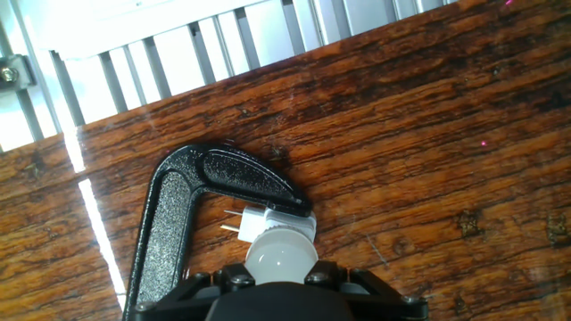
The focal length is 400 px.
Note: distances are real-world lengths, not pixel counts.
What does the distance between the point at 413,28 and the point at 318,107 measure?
0.099 meters

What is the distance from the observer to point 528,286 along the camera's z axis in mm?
359

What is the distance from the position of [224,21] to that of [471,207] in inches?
10.29

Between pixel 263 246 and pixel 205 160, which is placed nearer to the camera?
pixel 263 246

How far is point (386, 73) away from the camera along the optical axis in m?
0.333

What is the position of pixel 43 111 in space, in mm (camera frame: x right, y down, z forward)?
(-210, -39, 347)

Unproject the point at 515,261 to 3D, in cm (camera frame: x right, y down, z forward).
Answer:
(19.9, 9.2, 35.5)

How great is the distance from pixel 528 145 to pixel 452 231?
0.312ft

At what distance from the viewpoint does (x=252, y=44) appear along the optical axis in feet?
1.095

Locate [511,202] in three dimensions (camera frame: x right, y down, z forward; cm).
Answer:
(19.1, 3.9, 34.7)

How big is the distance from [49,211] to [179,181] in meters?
0.126

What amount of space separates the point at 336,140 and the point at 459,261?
15.3 centimetres

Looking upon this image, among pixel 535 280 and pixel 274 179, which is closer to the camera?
pixel 274 179

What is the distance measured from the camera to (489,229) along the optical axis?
35.1 cm

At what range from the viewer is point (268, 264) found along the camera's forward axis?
0.742 ft

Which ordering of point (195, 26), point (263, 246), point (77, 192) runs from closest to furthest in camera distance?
1. point (263, 246)
2. point (195, 26)
3. point (77, 192)

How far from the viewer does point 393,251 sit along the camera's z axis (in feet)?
1.172

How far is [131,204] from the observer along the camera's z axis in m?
0.357

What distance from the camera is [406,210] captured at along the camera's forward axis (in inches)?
13.82

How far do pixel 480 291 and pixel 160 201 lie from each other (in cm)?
29.2

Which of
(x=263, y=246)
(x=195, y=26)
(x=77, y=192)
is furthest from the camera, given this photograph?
(x=77, y=192)

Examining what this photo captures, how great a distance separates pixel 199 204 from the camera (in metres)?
0.351
